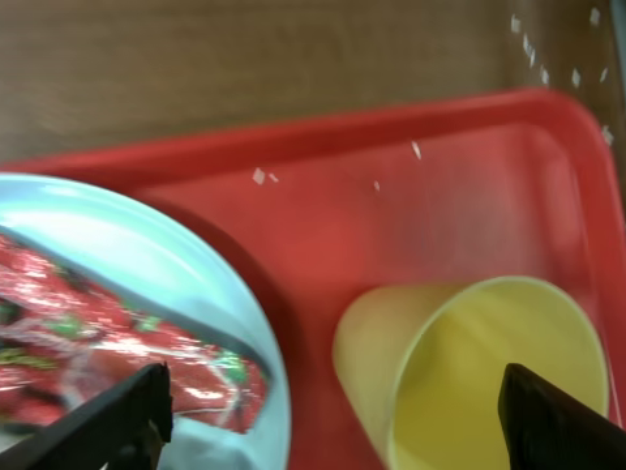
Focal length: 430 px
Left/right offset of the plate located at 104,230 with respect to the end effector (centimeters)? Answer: left 8.6 cm
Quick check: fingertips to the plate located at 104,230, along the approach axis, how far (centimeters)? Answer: 7.1 cm
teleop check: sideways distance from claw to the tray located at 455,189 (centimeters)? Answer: right 6.0 cm
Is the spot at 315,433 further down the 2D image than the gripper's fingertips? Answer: yes
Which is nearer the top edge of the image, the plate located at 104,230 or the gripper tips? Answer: the plate located at 104,230
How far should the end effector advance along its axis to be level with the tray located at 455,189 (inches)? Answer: 5.2 in
